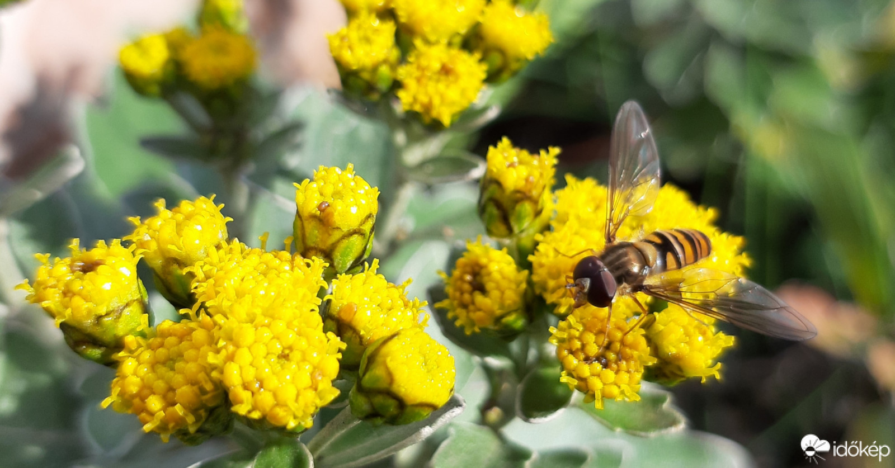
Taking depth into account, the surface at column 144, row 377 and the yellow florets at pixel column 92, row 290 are 0.5 cm apart.
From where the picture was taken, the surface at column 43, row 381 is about 6.0 cm away.
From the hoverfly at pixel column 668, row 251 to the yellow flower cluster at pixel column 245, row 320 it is 2.5 cm.
